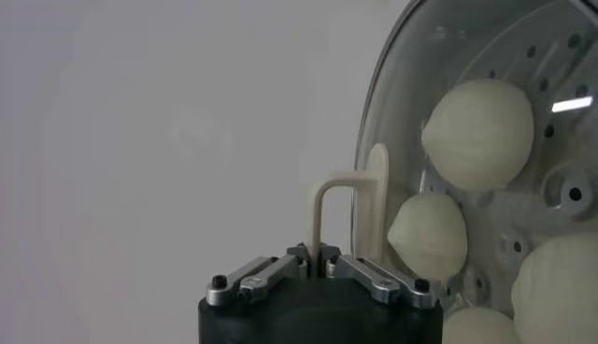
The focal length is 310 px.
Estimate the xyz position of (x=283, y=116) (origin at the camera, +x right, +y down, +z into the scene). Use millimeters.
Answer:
(-26, -88, 476)

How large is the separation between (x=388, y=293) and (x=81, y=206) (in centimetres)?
48.4

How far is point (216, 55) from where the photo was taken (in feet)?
1.52

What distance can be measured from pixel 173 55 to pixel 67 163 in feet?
0.74

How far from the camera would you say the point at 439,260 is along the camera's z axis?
0.839 ft

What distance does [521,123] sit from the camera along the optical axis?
0.20 metres

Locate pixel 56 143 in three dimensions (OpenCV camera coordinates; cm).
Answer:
(-36.3, -4.5, 45.3)

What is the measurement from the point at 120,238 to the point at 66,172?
0.13m

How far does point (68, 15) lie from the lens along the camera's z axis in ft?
1.46

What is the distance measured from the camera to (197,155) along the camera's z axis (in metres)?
0.46

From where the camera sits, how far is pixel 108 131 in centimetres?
45.5

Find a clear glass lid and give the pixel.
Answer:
(375,140)

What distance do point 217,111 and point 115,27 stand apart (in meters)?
0.19

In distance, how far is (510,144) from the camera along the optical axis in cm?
20.2

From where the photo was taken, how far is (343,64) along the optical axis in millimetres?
485
